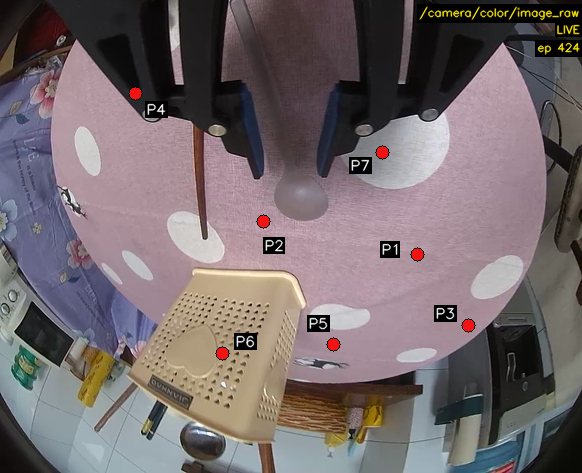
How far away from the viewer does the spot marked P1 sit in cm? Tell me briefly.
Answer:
Its depth is about 15.9cm.
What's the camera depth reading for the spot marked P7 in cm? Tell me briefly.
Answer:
That's 12.0cm.
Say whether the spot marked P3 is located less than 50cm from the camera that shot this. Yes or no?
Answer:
Yes
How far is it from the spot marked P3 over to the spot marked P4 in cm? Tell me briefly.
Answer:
They're about 37.4cm apart.
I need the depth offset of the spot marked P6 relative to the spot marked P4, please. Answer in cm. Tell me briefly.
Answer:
The gap is 9.8cm.
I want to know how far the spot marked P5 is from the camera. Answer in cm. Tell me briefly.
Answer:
I'd estimate 29.5cm.
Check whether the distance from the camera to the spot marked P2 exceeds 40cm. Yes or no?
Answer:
No
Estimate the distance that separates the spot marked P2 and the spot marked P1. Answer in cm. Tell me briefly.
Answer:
Approximately 12.8cm.
